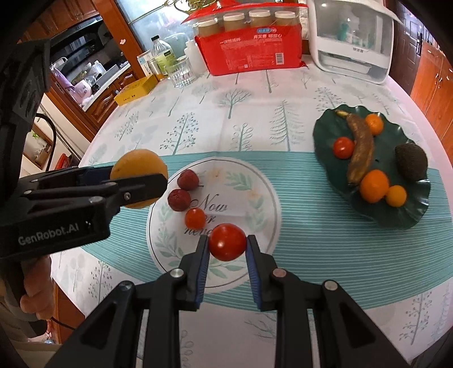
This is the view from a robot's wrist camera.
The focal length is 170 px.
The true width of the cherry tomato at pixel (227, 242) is 25 mm.
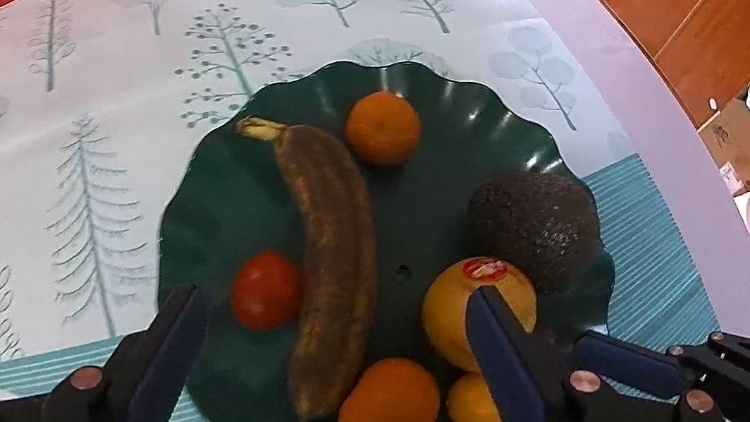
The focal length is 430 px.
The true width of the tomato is 33 mm.
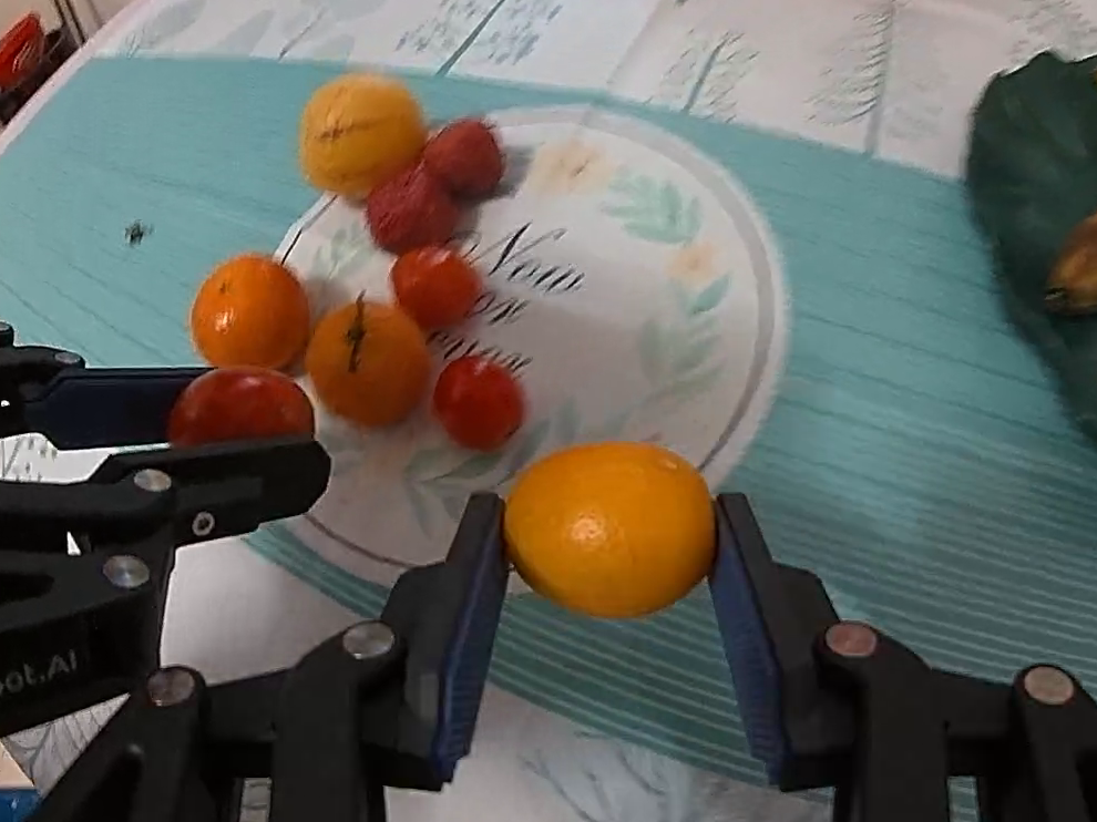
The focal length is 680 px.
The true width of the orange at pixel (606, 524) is 35 mm.
